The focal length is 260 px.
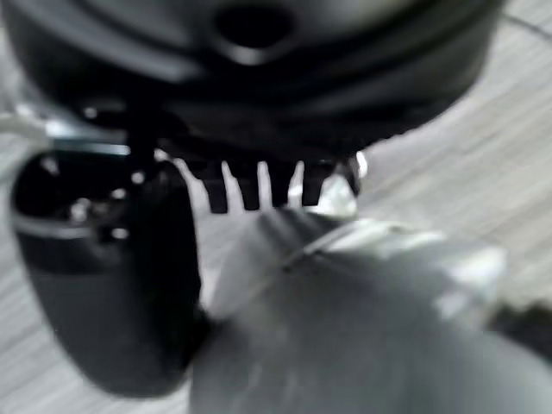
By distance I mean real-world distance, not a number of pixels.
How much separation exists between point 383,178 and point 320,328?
55.4 cm

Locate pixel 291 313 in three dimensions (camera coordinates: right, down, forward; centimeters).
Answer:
(0.6, 3.9, 10.3)

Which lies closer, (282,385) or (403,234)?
(282,385)

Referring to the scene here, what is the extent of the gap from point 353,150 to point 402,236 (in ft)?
0.235

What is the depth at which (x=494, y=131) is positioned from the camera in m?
0.552

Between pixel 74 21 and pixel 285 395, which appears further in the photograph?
pixel 285 395

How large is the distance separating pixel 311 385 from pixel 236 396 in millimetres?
25

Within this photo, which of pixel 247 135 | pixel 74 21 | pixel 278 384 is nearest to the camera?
pixel 74 21

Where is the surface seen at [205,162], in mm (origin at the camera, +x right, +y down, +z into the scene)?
(-27, -20, 99)

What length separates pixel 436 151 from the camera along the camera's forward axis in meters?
0.569

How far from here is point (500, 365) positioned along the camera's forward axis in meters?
0.077

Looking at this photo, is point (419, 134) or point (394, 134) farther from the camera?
point (419, 134)

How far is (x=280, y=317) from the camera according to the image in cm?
10.2

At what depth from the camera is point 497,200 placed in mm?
560

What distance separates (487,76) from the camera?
0.550 metres

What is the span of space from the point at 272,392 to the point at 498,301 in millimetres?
101

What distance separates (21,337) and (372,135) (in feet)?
3.260

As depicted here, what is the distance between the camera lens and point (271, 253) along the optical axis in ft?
0.451

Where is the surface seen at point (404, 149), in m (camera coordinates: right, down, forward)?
(0.285, -0.147, 0.577)

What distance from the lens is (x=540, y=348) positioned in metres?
0.094

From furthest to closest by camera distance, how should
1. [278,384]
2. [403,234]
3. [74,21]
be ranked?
[403,234]
[278,384]
[74,21]

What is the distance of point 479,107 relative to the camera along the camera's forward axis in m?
0.555

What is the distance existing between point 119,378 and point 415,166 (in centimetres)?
63.1
